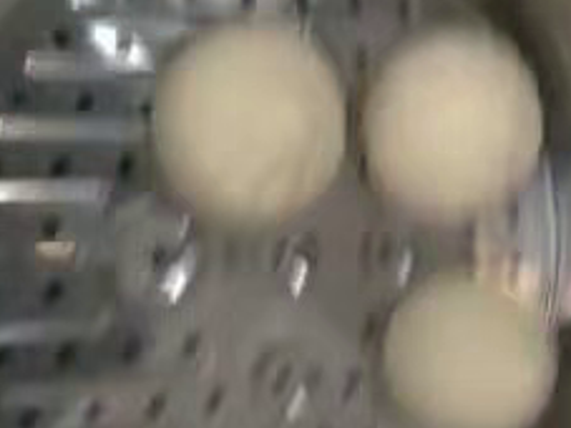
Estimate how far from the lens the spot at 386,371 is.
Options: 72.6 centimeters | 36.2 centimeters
36.2 centimeters
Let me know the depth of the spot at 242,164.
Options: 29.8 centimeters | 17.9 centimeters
29.8 centimeters
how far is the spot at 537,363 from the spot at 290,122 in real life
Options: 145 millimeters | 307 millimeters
145 millimeters
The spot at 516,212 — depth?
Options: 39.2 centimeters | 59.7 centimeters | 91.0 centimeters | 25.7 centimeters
39.2 centimeters
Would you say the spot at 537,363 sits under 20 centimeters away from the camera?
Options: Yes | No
No
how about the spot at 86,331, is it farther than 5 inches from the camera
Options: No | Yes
Yes
